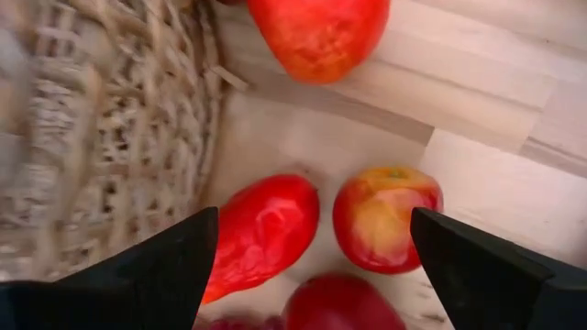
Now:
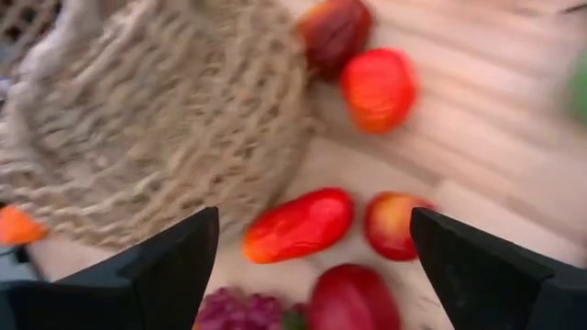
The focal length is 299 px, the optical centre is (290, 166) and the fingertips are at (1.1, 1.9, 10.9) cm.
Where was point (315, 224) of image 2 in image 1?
[271, 240]
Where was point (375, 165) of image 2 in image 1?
[331, 123]
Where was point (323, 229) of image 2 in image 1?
[283, 244]
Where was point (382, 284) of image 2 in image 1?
[373, 292]
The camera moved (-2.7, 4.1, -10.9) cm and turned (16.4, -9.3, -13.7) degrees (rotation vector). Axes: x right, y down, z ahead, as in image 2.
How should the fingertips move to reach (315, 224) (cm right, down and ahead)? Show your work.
Same point in image 1: (271, 240)
Lens distortion: small
With the camera's turn undone = (271, 240) rotated by (-16.4, 9.3, 13.7) degrees = (290, 338)
Parallax in y = 338 - 224 = 114 px
Pixels from centre = 338 - 166 = 172 px
Depth = (focal length * move down - pixels from centre * move ahead) / parallax = (299 * 4.1 - 172 * (-10.9)) / 114 = (1225.9 - (-1874.8)) / 114 = 3100.7 / 114 = 27.2 cm
Right of the camera = (x - centre x) * depth / focal length = (315 - 290) * 27.2 / 299 = 2.3 cm
Down from the camera = (y - centre y) * depth / focal length = (224 - 166) * 27.2 / 299 = 5.3 cm
Offset = (right, down, depth) - fingertips = (2.3, 5.3, 27.2) - (1.1, 1.9, 10.9) = (1.2, 3.4, 16.3) cm
If I closed now, would that point be between the fingertips? no
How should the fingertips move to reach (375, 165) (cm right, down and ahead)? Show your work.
Same point in image 1: (331, 123)
Lens distortion: small
With the camera's turn undone = (331, 123) rotated by (-16.4, 9.3, 13.7) degrees = (381, 226)
Parallax in y = 226 - 165 = 61 px
Pixels from centre = 226 - 166 = 60 px
Depth = (focal length * move down - pixels from centre * move ahead) / parallax = (299 * 4.1 - 60 * (-10.9)) / 61 = (1225.9 - (-654)) / 61 = 1879.9 / 61 = 30.8 cm
Right of the camera = (x - centre x) * depth / focal length = (375 - 290) * 30.8 / 299 = 8.8 cm
Down from the camera = (y - centre y) * depth / focal length = (165 - 166) * 30.8 / 299 = -0.1 cm
Offset = (right, down, depth) - fingertips = (8.8, -0.1, 30.8) - (1.1, 1.9, 10.9) = (7.7, -2.0, 19.9) cm
If I closed now, would that point be between the fingertips? no
